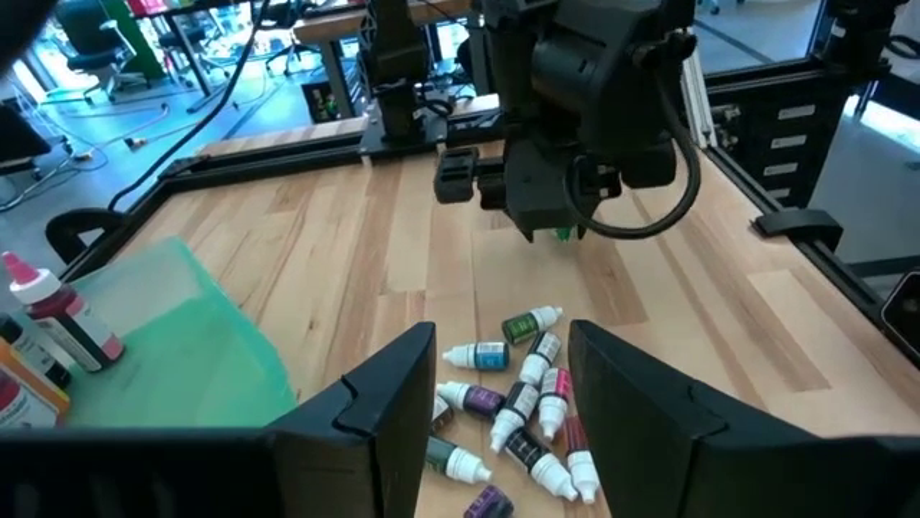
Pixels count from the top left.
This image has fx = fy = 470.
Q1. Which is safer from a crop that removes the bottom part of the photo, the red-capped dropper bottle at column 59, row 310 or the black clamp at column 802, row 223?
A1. the black clamp

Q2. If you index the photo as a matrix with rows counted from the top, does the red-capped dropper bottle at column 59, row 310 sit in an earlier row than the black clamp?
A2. no

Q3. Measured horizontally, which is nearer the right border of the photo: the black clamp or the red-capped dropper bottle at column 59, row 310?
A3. the black clamp

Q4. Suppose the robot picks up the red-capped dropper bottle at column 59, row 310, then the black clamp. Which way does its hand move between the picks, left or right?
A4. right

